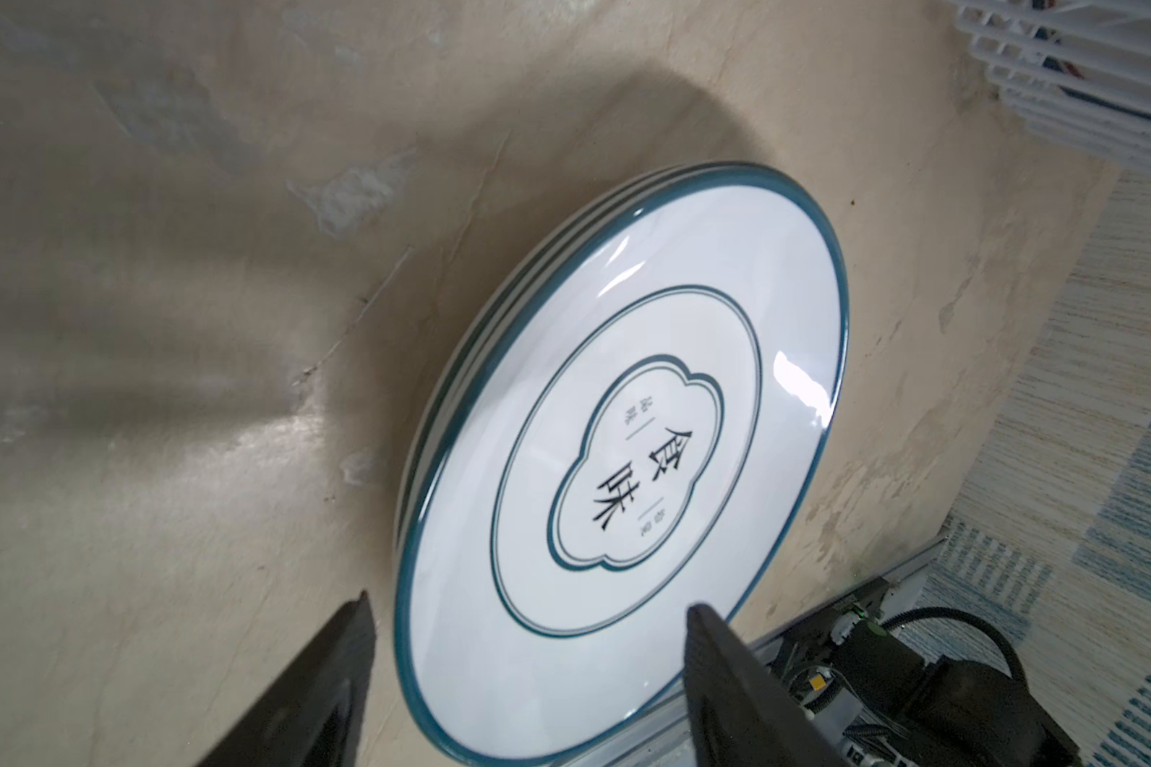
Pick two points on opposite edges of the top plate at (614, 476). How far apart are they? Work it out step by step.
True size: about 19.3 cm
Opposite edges: (442, 747), (794, 183)
Apparent size = sqrt((794 - 442)^2 + (747 - 183)^2) = 665 px
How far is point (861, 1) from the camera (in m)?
0.187
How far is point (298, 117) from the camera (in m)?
0.103
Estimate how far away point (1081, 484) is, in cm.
54.9
